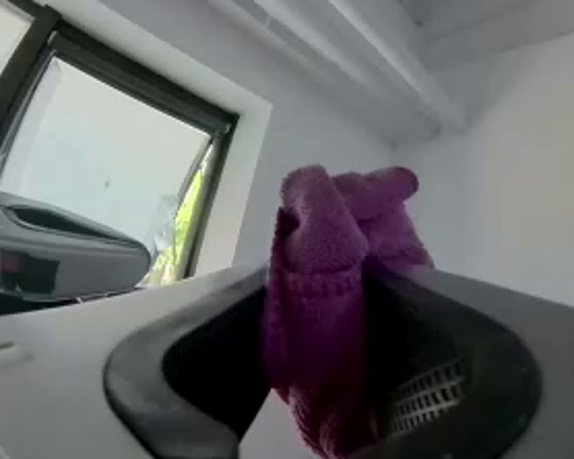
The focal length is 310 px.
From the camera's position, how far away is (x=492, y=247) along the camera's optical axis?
4.597 ft

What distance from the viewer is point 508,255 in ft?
4.39

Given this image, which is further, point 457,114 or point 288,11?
point 457,114

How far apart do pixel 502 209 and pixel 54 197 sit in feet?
6.76

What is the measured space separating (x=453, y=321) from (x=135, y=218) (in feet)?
5.22

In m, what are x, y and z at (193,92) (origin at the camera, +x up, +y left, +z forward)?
(0.565, 0.422, 1.239)

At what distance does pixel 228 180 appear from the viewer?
4.364 ft

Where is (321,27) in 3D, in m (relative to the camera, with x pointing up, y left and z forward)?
(0.726, -0.116, 0.972)

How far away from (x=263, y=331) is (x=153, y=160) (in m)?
1.47

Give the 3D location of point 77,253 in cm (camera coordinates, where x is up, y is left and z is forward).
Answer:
(-1.6, 9.4, 13.6)

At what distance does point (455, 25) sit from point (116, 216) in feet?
7.83

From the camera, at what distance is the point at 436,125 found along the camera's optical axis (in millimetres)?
1623

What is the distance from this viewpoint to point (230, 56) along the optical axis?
3.489 feet

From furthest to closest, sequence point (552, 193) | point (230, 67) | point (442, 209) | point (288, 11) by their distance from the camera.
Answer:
point (442, 209) > point (552, 193) > point (230, 67) > point (288, 11)

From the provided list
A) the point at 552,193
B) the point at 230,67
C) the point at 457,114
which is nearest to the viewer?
the point at 230,67

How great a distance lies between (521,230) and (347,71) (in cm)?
111.8

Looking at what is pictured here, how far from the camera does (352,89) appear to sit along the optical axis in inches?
53.56

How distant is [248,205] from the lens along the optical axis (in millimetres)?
1218

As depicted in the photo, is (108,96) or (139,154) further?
(139,154)

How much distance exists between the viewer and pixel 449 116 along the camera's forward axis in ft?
4.57

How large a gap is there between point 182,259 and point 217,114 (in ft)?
2.13

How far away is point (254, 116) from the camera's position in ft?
4.25

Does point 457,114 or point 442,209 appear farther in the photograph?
point 442,209
